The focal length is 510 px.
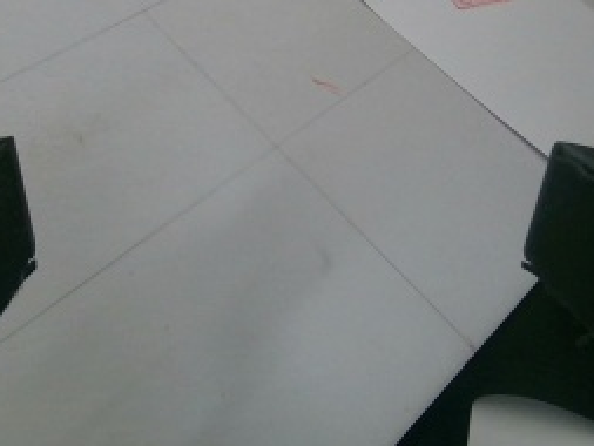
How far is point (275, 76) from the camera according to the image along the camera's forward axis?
22.5 cm

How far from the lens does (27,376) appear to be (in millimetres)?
154

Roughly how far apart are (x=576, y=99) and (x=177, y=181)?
0.20 meters

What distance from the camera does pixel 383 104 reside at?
9.13 inches

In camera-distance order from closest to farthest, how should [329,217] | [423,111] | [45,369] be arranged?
[45,369]
[329,217]
[423,111]

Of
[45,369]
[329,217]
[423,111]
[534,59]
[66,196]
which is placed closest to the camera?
[45,369]

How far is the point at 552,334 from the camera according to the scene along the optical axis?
0.752 ft

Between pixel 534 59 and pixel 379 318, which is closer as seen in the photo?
pixel 379 318

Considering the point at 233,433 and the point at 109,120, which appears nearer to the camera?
the point at 233,433

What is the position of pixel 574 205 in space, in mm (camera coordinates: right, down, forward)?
(41, -3, 80)

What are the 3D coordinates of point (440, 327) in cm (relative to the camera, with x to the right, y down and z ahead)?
(5.1, 3.8, 19.3)

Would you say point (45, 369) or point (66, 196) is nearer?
point (45, 369)

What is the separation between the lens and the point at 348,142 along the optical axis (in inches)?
8.62

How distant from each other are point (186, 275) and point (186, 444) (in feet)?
0.18

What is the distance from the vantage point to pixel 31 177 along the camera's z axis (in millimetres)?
181

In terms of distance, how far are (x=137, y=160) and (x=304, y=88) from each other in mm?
81

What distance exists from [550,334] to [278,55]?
6.67 inches

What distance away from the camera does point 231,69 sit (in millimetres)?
222

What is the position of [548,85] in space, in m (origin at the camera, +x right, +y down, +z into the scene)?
(0.121, -0.067, 0.258)

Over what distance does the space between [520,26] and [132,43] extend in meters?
0.20

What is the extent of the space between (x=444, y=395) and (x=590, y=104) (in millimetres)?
165

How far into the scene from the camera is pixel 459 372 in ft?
0.61

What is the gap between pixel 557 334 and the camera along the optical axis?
0.752ft
